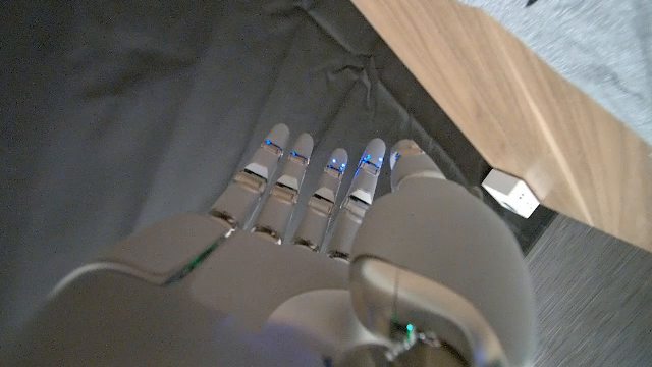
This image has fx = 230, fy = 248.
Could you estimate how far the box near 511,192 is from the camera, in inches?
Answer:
20.1
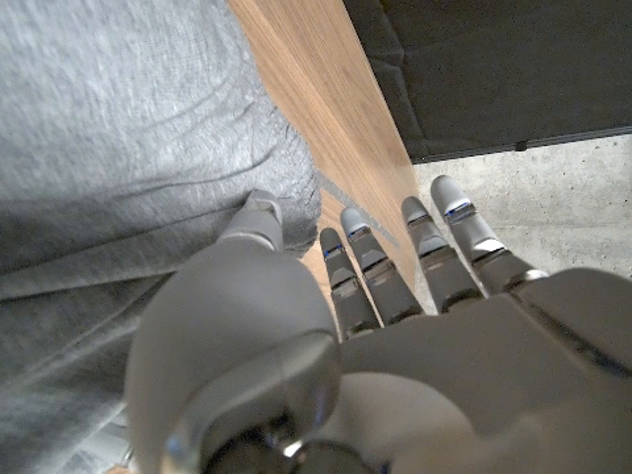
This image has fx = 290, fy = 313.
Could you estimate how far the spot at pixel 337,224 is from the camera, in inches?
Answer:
16.5
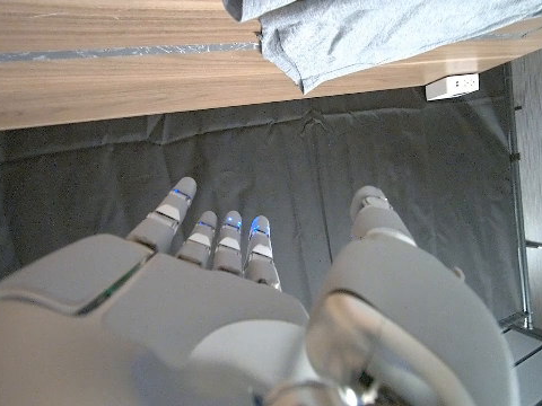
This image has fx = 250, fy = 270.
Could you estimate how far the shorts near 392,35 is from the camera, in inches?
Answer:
15.9
